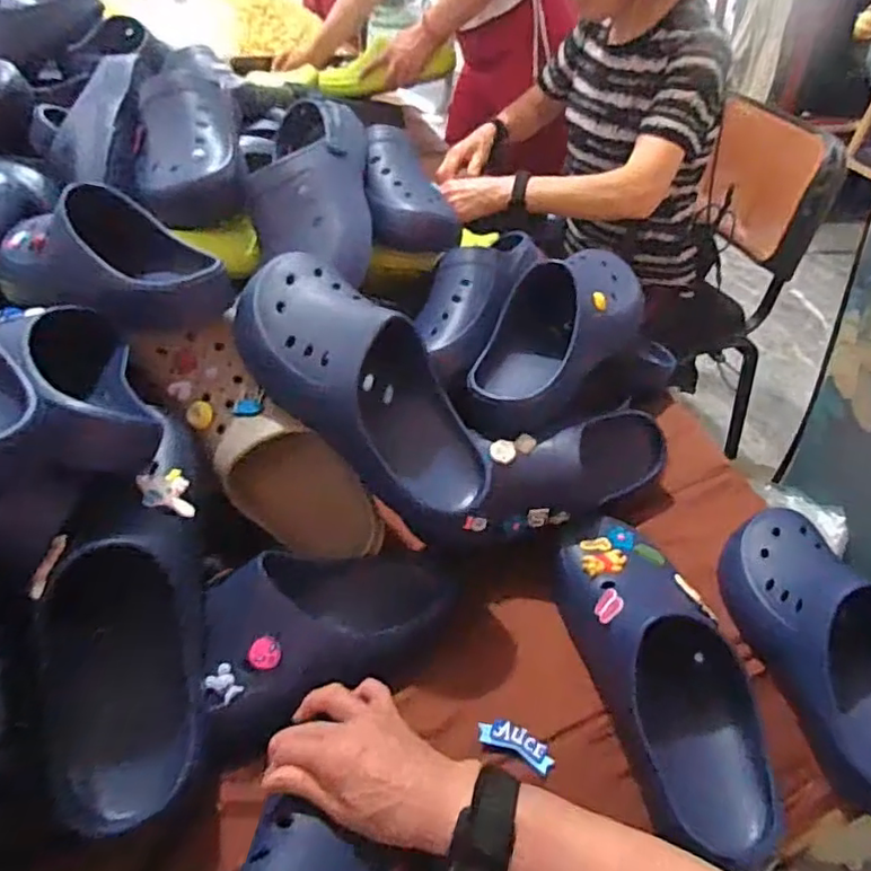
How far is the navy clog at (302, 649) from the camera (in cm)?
56.2
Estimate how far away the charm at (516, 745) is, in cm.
54.3
